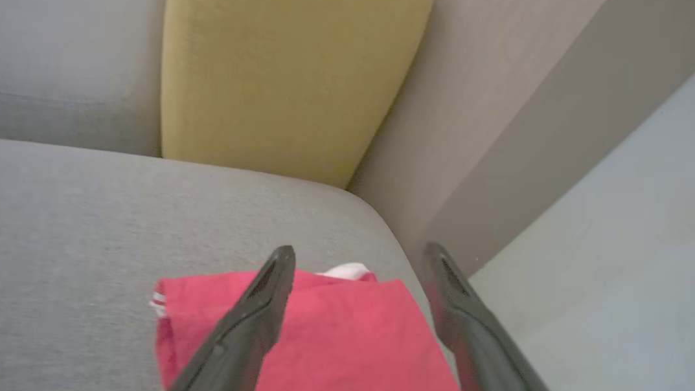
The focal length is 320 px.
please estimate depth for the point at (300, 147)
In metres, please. 0.488 meters
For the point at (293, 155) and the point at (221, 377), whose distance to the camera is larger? The point at (293, 155)
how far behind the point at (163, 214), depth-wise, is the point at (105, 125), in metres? 0.151 meters
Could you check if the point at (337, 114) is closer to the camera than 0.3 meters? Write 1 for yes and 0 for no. 0
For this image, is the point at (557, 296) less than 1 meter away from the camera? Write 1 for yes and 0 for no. 1
